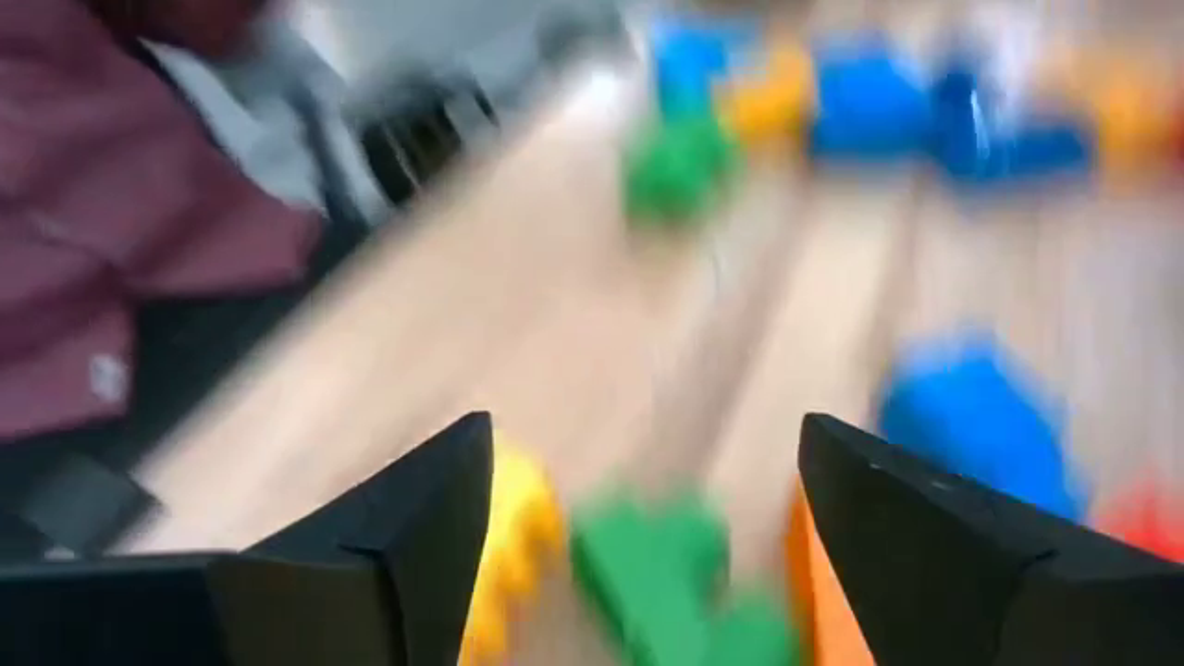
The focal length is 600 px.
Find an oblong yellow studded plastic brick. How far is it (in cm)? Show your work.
Location: (766, 100)
Edge pixels: (719, 105), (814, 91)
Apparent size = sqrt((814 - 719)^2 + (105 - 91)^2) = 96 px
Actual size: about 5.0 cm
Distance = focal length * actual size / apparent size = 600 * 5.0 / 96 = 31.2 cm
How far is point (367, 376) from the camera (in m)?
0.247
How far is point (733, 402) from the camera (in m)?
0.223
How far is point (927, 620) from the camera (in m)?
0.073
